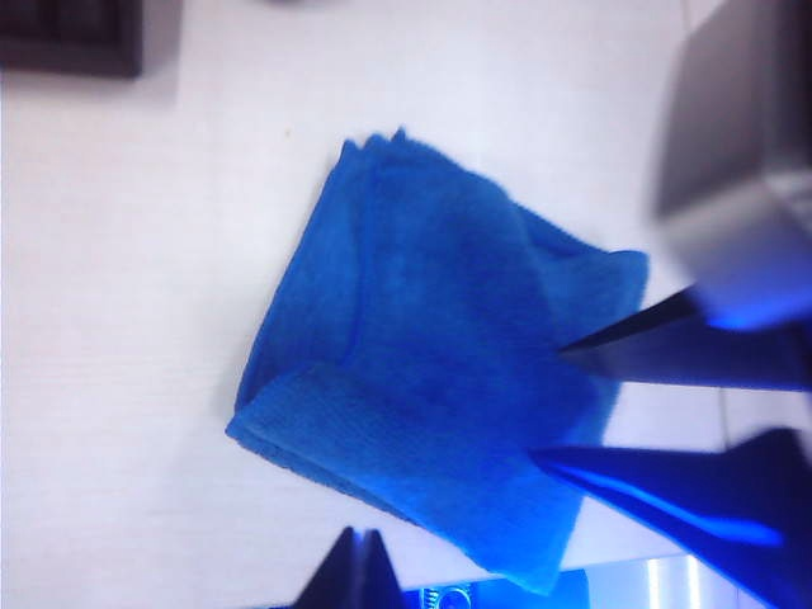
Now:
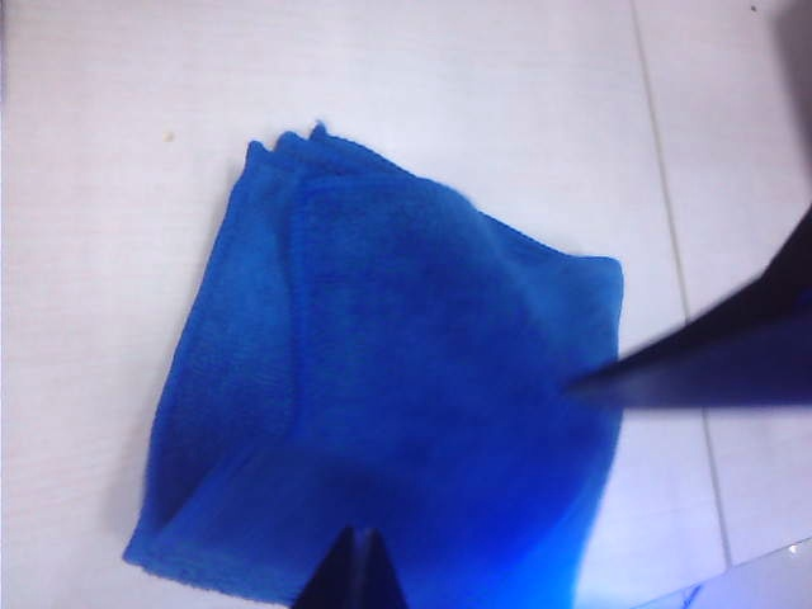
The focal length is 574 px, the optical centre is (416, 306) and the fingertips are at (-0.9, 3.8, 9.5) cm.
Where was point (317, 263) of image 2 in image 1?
[380, 234]
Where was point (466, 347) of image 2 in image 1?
[484, 311]
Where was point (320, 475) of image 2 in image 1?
[356, 394]
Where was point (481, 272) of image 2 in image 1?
[504, 250]
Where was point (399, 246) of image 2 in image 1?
[442, 225]
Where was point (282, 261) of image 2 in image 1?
[358, 232]
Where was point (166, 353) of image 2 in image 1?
[269, 292]
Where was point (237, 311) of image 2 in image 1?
[323, 266]
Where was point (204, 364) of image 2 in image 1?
[296, 302]
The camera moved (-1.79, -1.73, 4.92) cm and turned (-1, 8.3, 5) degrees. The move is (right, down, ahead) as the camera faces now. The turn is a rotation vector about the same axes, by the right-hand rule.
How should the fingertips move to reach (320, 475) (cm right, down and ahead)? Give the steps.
Match in image 1: (356, 394)
Lens distortion: small
With the camera's turn undone = (356, 394) rotated by (1, -8.3, -5) degrees = (278, 395)
Disparity in y = 395 - 475 = -80 px
Pixels from centre = 395 - 306 = 89 px
Depth = (focal length · move down - pixels from centre · move ahead) / disparity = (574 · (-1.73) - 89 · 4.92) / (-80) = (-993.02 - 437.88) / (-80) = -1430.9 / (-80) = 17.9 cm
Right of the camera = (x - centre x) · depth / focal length = (320 - 416) · 17.9 / 574 = -3.0 cm
Down from the camera = (y - centre y) · depth / focal length = (475 - 306) · 17.9 / 574 = 5.3 cm
Offset = (right, down, depth) - fingertips = (-3.0, 5.3, 17.9) - (-0.9, 3.8, 9.5) = (-2.1, 1.5, 8.4) cm
Is that point where the fingertips would close? no
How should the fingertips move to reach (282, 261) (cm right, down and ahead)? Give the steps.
Match in image 1: (358, 232)
Lens distortion: small
With the camera's turn undone = (358, 232) rotated by (1, -8.3, -5) degrees = (265, 229)
Disparity in y = 229 - 261 = -32 px
Pixels from centre = 229 - 306 = -77 px
Depth = (focal length · move down - pixels from centre · move ahead) / disparity = (574 · (-1.73) - (-77) · 4.92) / (-32) = (-993.02 - (-378.84)) / (-32) = -614.18 / (-32) = 19.2 cm
Right of the camera = (x - centre x) · depth / focal length = (282 - 416) · 19.2 / 574 = -4.5 cm
Down from the camera = (y - centre y) · depth / focal length = (261 - 306) · 19.2 / 574 = -1.5 cm
Offset = (right, down, depth) - fingertips = (-4.5, -1.5, 19.2) - (-0.9, 3.8, 9.5) = (-3.6, -5.3, 9.7) cm
Is that point where the fingertips would close? no
